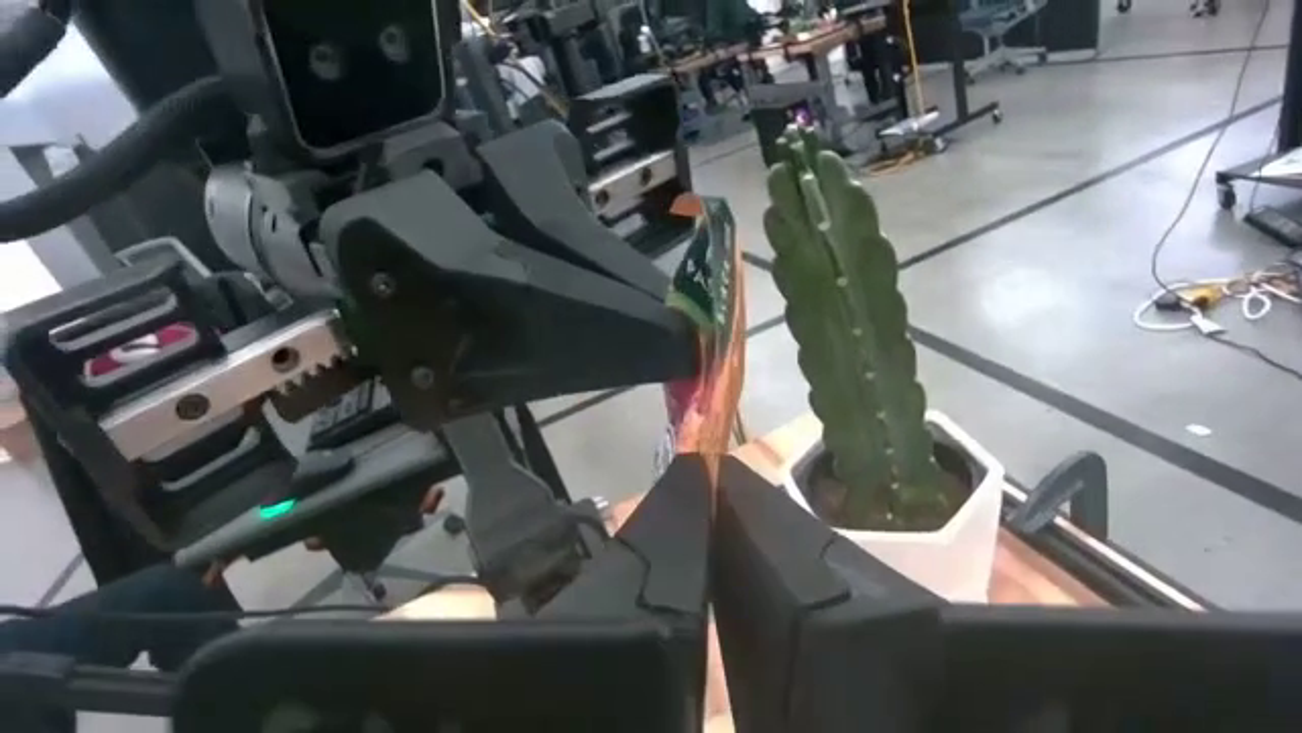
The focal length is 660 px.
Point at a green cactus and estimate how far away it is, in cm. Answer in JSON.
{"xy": [845, 306], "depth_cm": 36.9}
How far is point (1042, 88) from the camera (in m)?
4.859
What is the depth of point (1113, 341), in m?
2.060
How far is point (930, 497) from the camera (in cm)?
42.6
